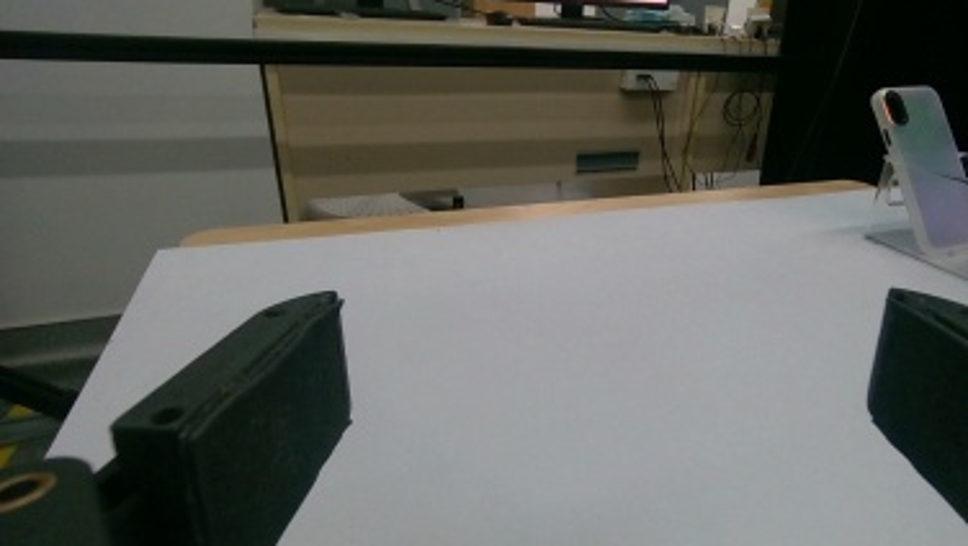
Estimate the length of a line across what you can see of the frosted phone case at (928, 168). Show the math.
Actual size ≈ 14.9 cm
Edges: (901, 88), (956, 252)
Apparent size = sqrt((956 - 901)^2 + (252 - 88)^2) = 173 px
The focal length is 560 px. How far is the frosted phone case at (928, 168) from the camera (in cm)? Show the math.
Depth = focal length * actual size / apparent size = 560 * 14.9 / 173 = 48.2 cm
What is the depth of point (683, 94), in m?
1.691
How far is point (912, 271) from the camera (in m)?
0.435
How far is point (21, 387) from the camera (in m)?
1.078
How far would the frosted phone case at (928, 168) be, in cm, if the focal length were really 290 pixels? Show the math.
Depth = focal length * actual size / apparent size = 290 * 14.9 / 173 = 25.0 cm
